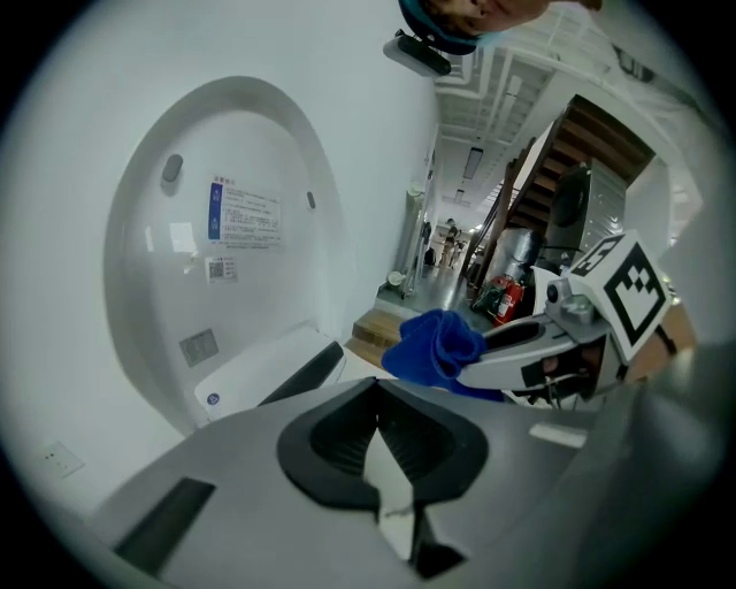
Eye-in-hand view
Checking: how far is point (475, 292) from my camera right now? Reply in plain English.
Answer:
The estimated depth of point (475, 292) from the camera is 2.568 m.
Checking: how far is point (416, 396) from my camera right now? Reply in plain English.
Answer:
The estimated depth of point (416, 396) from the camera is 0.078 m.
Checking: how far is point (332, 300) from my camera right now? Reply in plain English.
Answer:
The estimated depth of point (332, 300) from the camera is 0.453 m.
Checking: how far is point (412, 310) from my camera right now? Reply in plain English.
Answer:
The estimated depth of point (412, 310) from the camera is 1.412 m.
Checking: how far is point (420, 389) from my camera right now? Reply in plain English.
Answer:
The estimated depth of point (420, 389) from the camera is 0.089 m.
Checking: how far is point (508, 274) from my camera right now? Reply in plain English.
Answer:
The estimated depth of point (508, 274) from the camera is 1.784 m.
